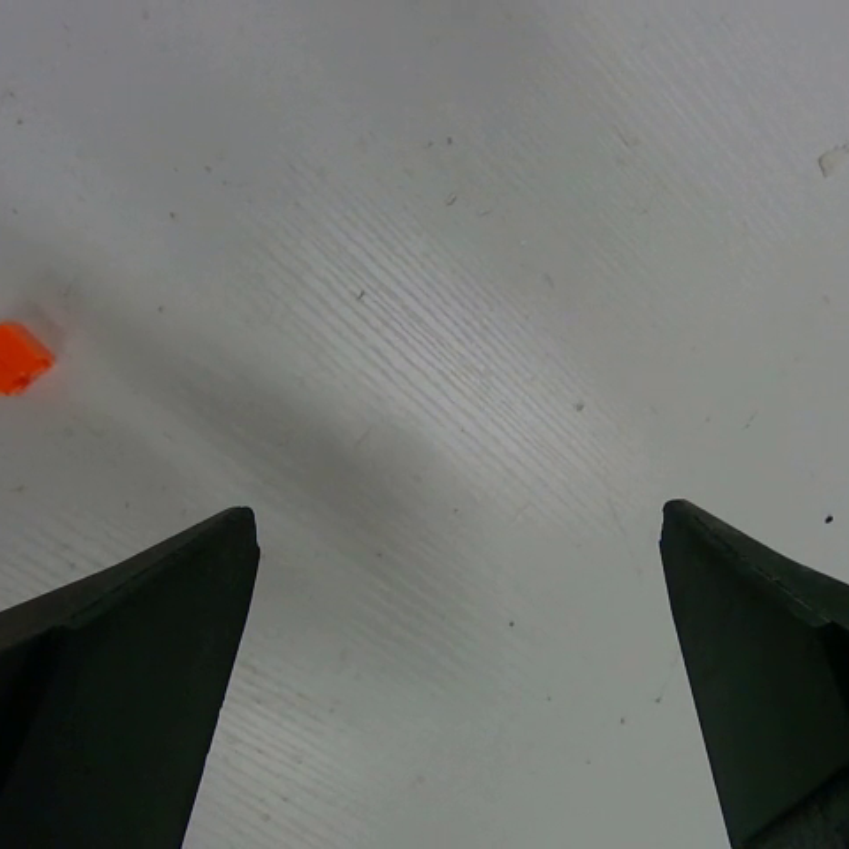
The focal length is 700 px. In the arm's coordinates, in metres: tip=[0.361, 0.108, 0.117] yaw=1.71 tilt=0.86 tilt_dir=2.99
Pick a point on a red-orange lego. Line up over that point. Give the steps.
Red-orange lego: at (9, 358)
Spot straight below the gripper: (383, 473)
Offset right in the image ≈ -0.103 m
Offset up in the image ≈ 0.038 m
Image right, in the arm's axes = (cos(yaw), sin(yaw)) = (cos(1.71), sin(1.71)) = (-0.139, 0.990)
Image up, in the arm's axes = (-sin(yaw), cos(yaw)) = (-0.990, -0.139)
Move = offset right × image right + offset up × image up = -0.103 × (-0.139, 0.990) + 0.038 × (-0.990, -0.139) = (-0.023, -0.107) m
Goal = tip + move = (0.361, 0.108) + (-0.023, -0.107) = (0.338, 0.001) m
Distance to move = √((-0.023)² + (-0.107)²) = 0.109 m
Lined up already (within 0.02 m)? 0.109 ≥ 0.02, so no
